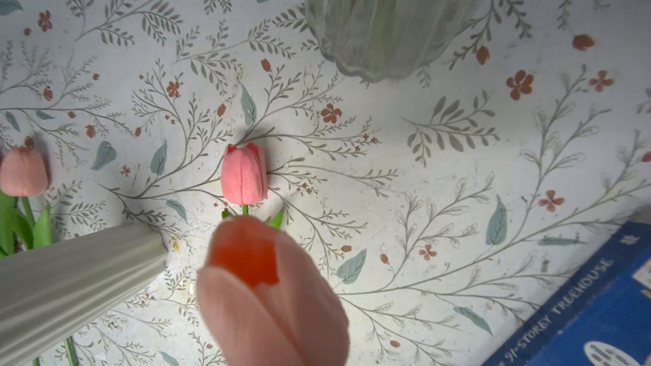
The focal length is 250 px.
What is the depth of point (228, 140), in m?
0.218
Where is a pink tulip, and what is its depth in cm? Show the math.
Position in the image: (243, 165)
Edges: (221, 176), (265, 172)
Apparent size = sqrt((265 - 221)**2 + (176 - 172)**2) = 44 px
Physical size ~ 3.3 cm
Distance = focal length * physical size / apparent size = 250 * 3.3 / 44 = 18.8 cm
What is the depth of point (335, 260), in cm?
21.5
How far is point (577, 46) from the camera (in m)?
0.163
